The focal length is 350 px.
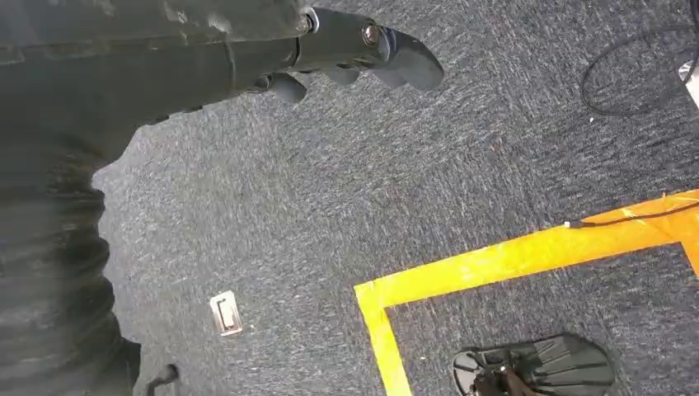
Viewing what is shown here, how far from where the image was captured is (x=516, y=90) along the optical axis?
519 millimetres

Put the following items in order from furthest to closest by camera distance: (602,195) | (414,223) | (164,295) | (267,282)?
(164,295) → (267,282) → (414,223) → (602,195)

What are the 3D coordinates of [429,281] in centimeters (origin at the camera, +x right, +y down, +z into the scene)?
(12.6, 13.8, 59.8)

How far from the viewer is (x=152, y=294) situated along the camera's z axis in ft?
3.854

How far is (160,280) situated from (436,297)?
949 millimetres

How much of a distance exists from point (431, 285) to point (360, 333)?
197mm

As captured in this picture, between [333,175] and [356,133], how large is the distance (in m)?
0.097

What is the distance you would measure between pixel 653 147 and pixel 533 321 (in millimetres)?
280

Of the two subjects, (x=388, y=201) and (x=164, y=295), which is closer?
(x=388, y=201)

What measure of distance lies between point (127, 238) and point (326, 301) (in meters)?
0.906

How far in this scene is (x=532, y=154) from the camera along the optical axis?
510 millimetres

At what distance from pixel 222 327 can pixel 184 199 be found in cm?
38.3

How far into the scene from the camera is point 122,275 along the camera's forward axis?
4.167ft

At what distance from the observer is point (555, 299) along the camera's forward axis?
49.6 cm

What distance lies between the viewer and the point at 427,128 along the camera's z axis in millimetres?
587

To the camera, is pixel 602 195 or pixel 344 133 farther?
pixel 344 133

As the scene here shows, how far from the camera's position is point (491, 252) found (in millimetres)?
539

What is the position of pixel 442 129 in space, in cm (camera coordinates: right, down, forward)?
(14.1, -11.5, 57.4)

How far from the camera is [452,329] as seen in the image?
57.9 centimetres

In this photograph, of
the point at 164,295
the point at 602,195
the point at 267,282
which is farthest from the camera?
the point at 164,295

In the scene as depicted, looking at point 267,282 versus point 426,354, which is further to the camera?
point 267,282

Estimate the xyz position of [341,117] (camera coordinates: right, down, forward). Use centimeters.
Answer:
(-2.7, -15.8, 68.0)

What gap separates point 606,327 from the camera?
466 millimetres
